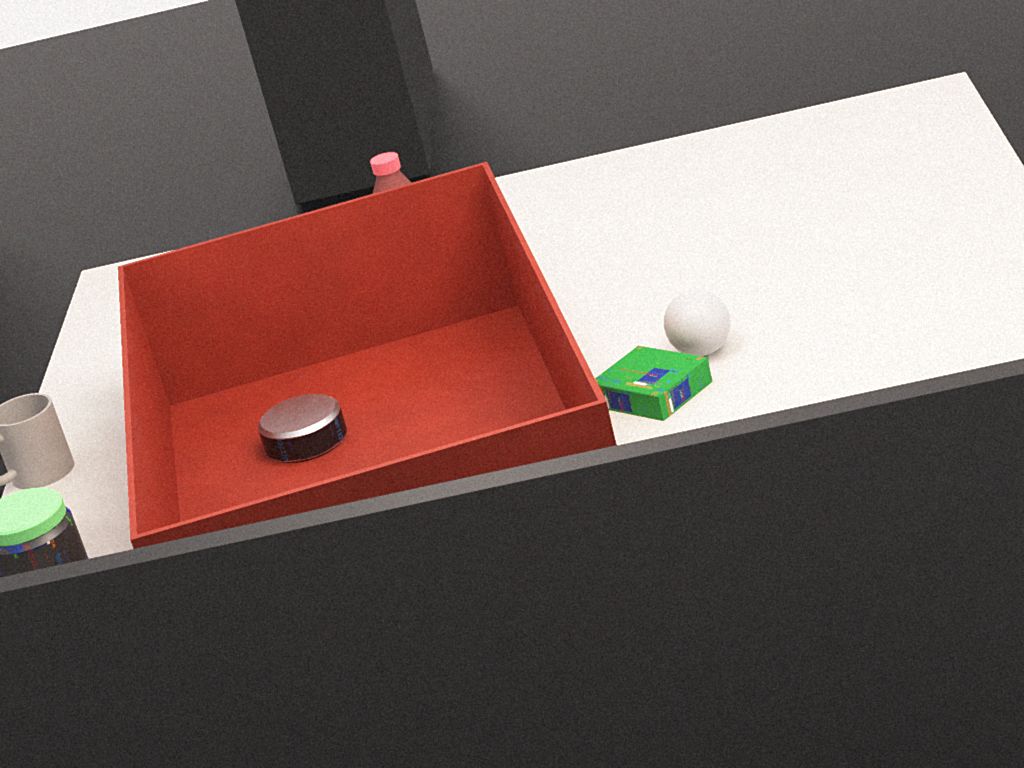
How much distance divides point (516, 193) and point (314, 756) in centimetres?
130.5

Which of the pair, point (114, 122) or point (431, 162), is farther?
point (114, 122)

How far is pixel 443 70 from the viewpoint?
545.4cm

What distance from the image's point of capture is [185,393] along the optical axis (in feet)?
7.969

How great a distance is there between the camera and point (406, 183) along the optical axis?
2426 millimetres

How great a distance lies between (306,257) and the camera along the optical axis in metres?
2.389

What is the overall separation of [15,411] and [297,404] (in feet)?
1.023

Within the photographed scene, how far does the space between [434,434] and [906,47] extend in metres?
2.910

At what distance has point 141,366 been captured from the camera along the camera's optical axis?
2.252 m

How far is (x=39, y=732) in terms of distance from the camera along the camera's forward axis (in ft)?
5.009

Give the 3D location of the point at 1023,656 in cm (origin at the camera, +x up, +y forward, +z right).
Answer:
(-18.2, 151.9, 34.2)

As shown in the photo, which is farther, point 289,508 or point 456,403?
point 456,403

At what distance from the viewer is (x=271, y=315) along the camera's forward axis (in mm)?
2409

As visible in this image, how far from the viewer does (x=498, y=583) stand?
4.865 ft

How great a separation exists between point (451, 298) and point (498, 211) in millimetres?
136

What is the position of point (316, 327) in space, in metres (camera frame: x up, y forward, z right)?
(0.060, 2.424, -0.208)

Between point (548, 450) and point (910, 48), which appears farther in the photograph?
point (910, 48)
